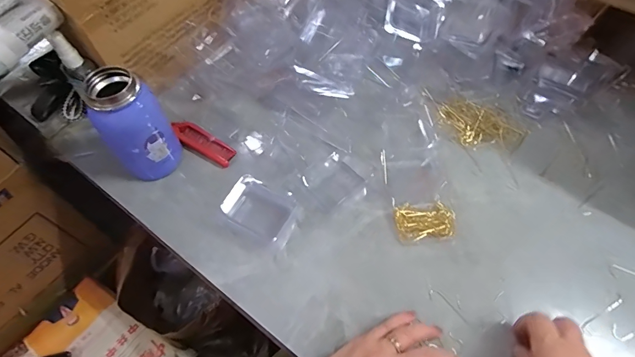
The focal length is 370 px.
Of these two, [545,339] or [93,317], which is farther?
[93,317]

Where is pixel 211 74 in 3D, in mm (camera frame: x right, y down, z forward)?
(-167, -164, 578)

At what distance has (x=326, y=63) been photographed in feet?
1.76

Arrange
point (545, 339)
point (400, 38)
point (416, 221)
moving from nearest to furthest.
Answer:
point (545, 339) → point (416, 221) → point (400, 38)

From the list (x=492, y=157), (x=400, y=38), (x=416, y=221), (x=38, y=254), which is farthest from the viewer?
(x=38, y=254)

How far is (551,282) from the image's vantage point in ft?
1.37

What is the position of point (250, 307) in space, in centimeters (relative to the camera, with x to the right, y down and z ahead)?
(-7.4, 14.2, 40.9)

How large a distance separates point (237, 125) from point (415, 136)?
0.27m

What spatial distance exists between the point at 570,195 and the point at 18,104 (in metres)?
0.82

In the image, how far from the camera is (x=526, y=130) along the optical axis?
0.53 metres

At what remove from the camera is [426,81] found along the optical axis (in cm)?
56.1

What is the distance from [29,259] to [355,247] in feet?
1.86

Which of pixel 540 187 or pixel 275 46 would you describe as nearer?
pixel 540 187

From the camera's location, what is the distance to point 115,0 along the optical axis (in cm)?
46.2

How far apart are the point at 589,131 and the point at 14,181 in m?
0.83

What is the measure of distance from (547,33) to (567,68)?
0.216ft

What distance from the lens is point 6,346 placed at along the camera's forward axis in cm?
66.2

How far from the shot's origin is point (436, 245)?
44.0cm

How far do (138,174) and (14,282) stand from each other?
36.9cm

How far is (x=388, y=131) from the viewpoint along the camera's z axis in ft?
1.74

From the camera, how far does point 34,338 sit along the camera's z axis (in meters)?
0.65

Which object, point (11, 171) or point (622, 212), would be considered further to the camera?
point (11, 171)

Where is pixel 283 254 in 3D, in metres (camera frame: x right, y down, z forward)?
(-0.040, 0.090, 0.440)
